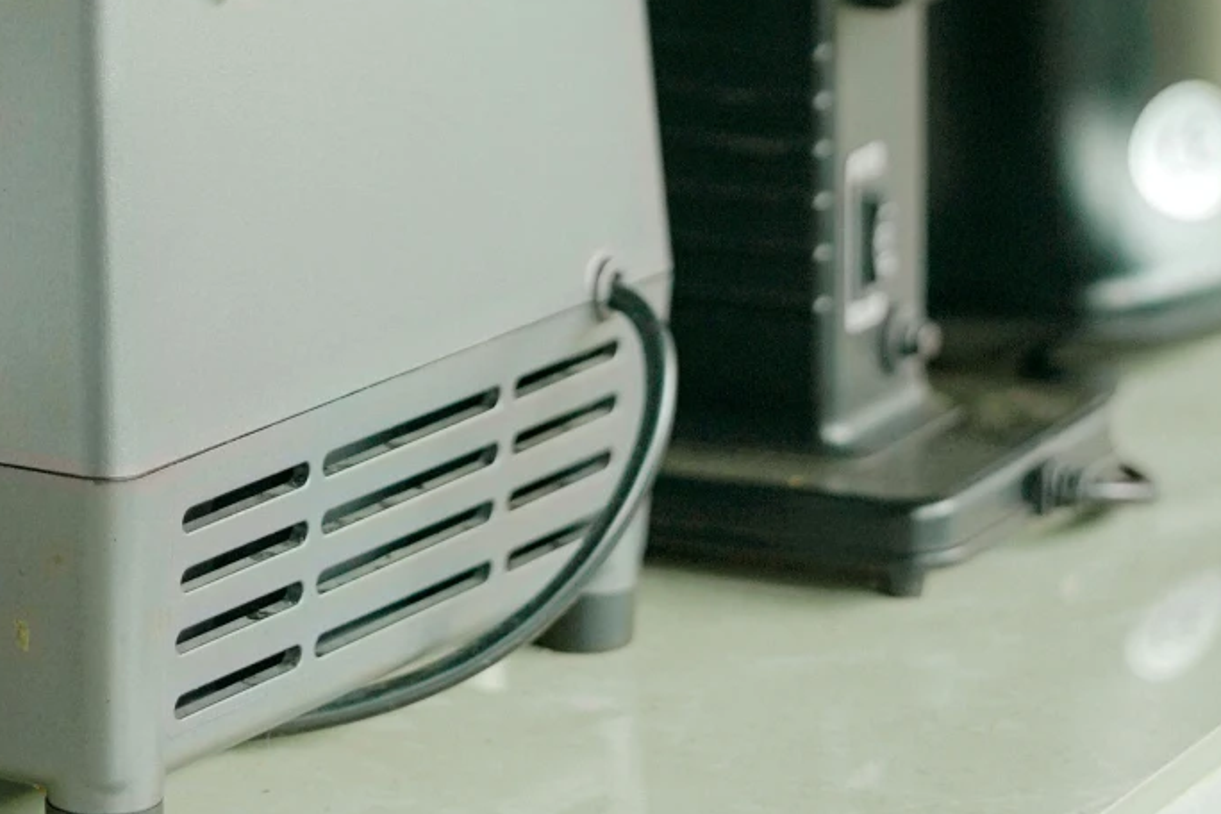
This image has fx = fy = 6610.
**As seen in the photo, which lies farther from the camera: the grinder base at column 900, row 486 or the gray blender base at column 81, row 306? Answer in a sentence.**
Between the grinder base at column 900, row 486 and the gray blender base at column 81, row 306, the object deeper in the scene is the grinder base.

